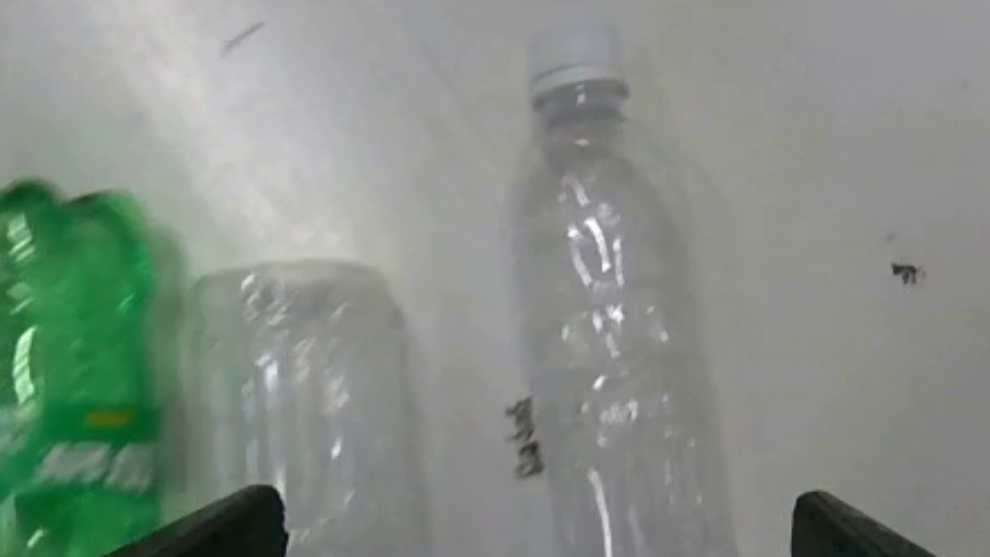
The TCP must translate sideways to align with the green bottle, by 14 centimeters to the left.
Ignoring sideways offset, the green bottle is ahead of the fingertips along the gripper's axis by 7 centimeters.
